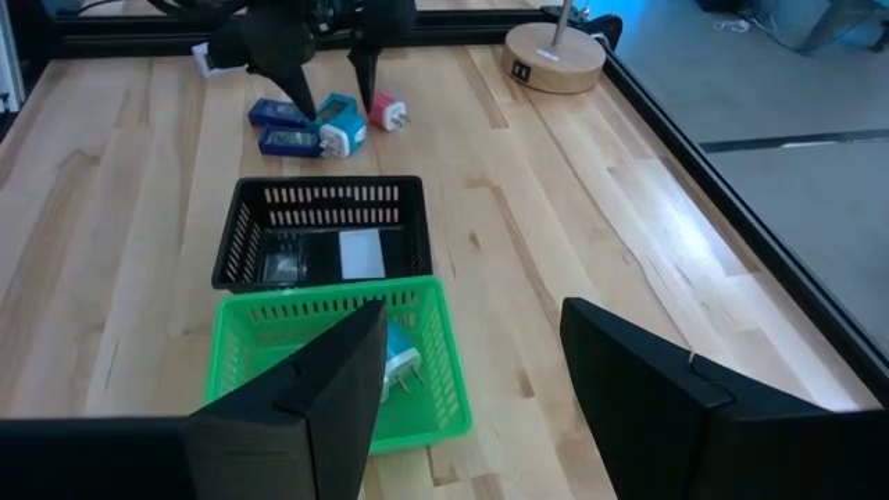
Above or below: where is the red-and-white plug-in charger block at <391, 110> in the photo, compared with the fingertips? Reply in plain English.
In the photo, the red-and-white plug-in charger block at <391, 110> is above the fingertips.
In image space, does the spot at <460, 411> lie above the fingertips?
No.
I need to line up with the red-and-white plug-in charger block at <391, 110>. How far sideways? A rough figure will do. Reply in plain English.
Probably 3 in to the left.
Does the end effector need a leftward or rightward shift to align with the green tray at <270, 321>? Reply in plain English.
Left!
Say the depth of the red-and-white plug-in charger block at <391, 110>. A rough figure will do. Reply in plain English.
I'd say 20 in.
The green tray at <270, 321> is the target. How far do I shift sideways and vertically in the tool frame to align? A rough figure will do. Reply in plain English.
You'd move 5 in to the left and 4 in down.
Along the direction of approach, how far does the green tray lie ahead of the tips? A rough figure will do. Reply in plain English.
About 7 in.
